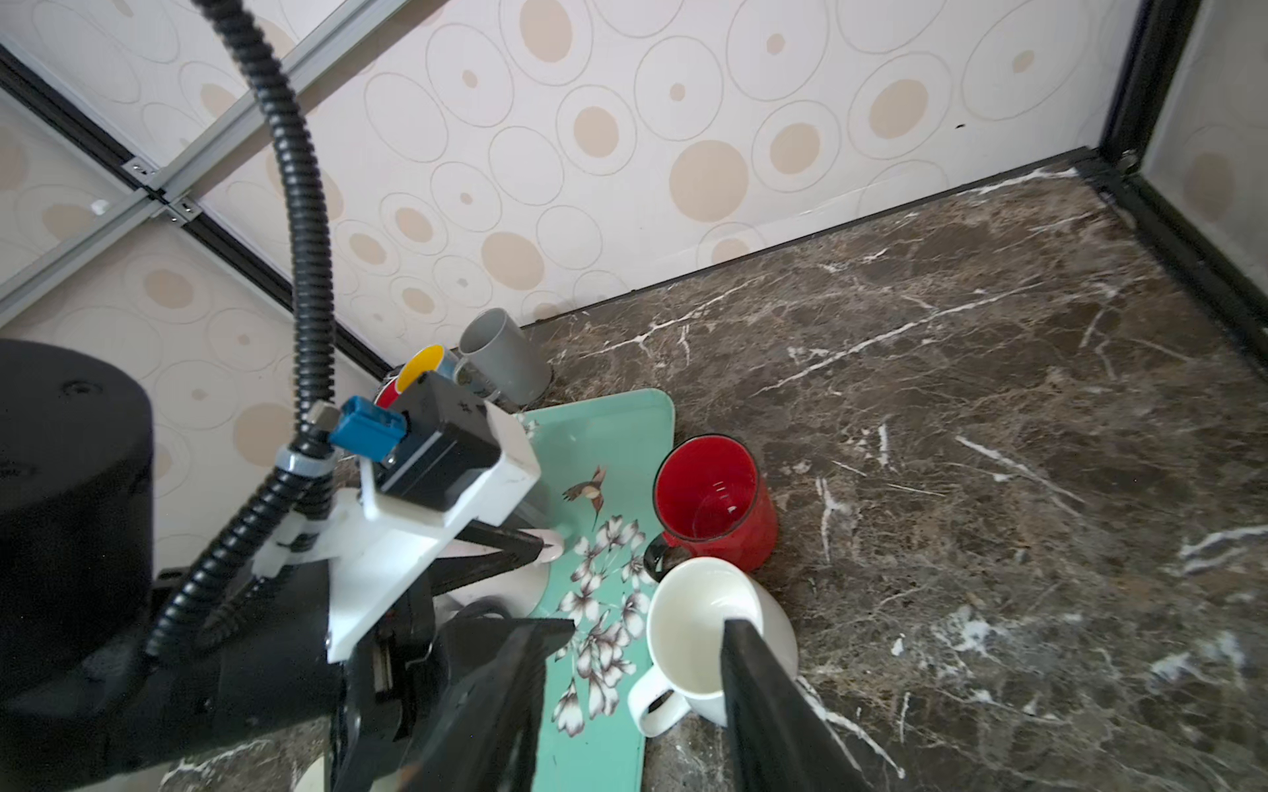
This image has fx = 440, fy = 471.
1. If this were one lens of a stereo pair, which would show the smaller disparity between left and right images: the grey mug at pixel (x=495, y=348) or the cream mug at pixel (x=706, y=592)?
the grey mug
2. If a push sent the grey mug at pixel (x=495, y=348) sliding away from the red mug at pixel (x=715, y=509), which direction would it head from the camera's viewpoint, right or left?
left
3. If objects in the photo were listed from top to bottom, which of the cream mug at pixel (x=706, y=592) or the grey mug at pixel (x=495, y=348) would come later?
the cream mug
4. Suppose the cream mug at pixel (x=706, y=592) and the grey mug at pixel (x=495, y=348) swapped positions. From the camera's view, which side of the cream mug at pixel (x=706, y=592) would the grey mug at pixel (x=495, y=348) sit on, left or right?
right
